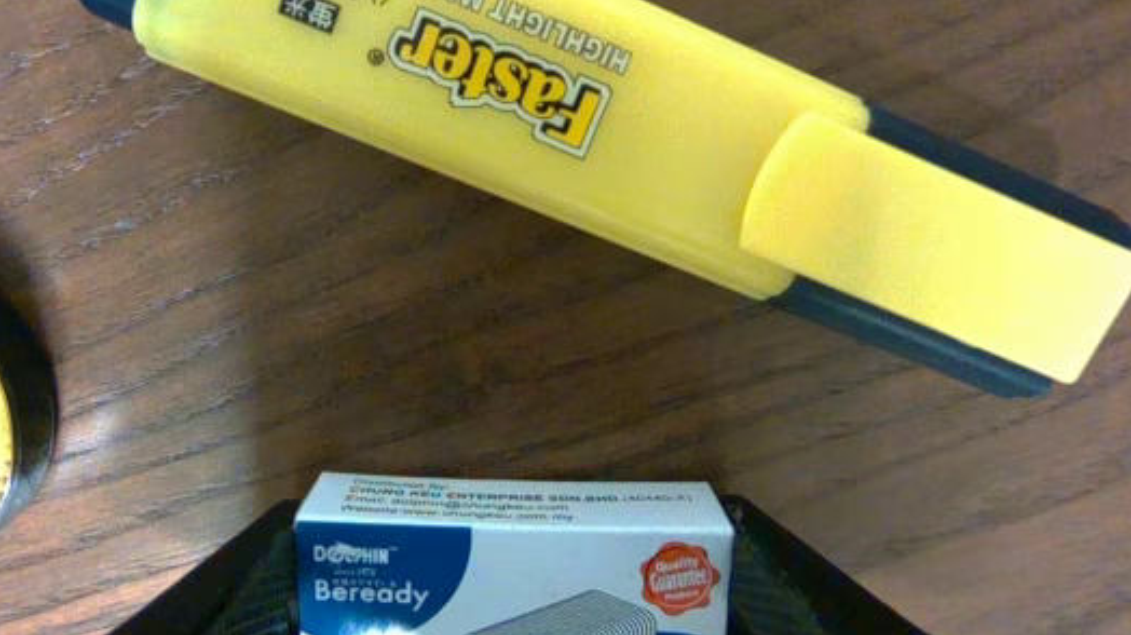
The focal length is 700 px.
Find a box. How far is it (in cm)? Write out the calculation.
Pixel: (508, 584)
Edges: (298, 581), (728, 581)
Size in pixels = 728 − 298 = 430 px
Physical size ≈ 5.0 cm
Depth = focal length × physical size ÷ size in pixels = 700 × 5.0 ÷ 430 = 8.1 cm
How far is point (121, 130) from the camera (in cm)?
8.7
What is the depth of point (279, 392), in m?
0.094
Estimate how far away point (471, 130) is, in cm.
7.3
